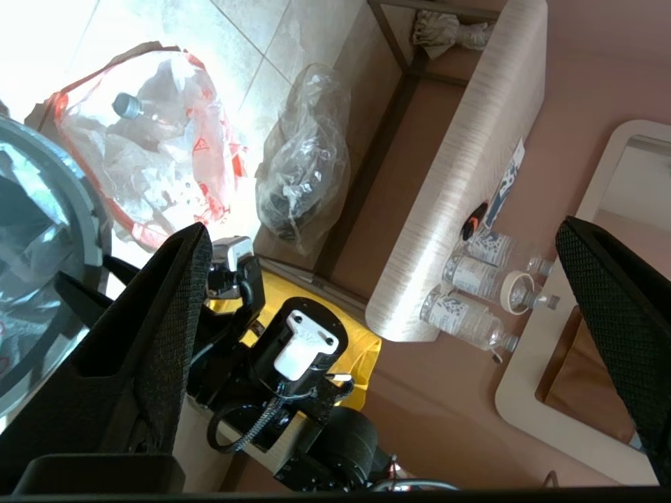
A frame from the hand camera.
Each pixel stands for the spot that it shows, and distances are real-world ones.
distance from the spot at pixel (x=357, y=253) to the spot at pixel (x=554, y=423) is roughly 61.6 cm
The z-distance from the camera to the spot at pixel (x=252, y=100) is 83.0 cm.
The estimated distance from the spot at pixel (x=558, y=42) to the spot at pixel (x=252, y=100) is 75.4 cm.
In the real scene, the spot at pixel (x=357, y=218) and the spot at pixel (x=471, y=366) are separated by 48.9 cm, point to point.
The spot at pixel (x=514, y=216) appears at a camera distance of 106.9 cm.
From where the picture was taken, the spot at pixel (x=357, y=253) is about 123.9 cm away.
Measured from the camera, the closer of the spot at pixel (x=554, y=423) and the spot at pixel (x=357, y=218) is the spot at pixel (x=554, y=423).
